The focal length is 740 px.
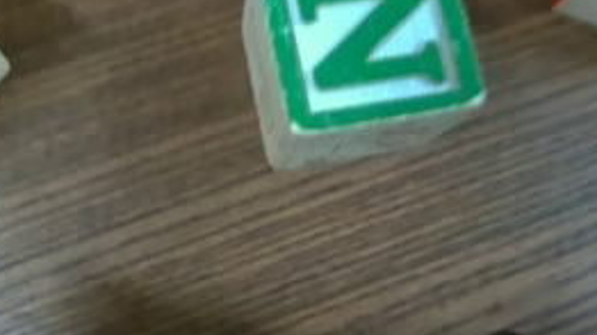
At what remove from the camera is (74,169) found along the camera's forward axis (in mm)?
133

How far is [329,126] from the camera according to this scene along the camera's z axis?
0.109 metres

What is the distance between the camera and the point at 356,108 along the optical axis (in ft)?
0.359

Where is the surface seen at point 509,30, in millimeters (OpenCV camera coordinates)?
(41, -27, 148)

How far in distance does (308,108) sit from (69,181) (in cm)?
5.0

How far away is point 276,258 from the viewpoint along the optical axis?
0.134m

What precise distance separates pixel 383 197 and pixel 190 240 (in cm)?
3.6

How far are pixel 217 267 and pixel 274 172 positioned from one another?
0.066 ft

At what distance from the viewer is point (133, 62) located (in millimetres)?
138

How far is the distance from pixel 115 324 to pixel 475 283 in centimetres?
6.4

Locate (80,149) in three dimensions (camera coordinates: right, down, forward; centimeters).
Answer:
(-4.0, -0.3, 13.3)

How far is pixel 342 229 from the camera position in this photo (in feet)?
0.449

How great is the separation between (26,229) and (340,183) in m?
0.057

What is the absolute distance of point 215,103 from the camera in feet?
0.453

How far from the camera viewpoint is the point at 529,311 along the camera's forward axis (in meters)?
0.138

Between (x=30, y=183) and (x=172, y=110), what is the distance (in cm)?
2.9

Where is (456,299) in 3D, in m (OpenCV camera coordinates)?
(0.028, 0.023, 0.137)

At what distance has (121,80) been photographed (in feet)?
0.448
